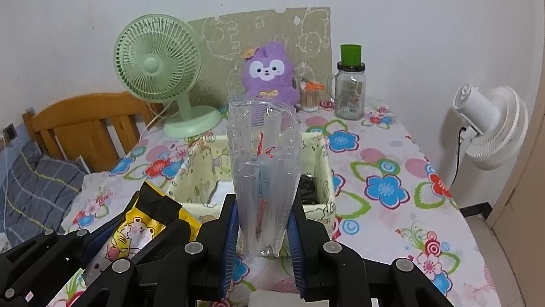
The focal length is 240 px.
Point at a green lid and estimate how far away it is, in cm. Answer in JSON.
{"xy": [350, 51], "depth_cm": 50.3}
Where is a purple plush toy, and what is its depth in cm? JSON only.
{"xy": [268, 68], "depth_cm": 59.2}
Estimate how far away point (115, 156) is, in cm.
88.6
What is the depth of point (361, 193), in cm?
36.0
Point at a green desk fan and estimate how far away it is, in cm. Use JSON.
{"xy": [158, 51], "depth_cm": 45.0}
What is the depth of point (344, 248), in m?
0.077
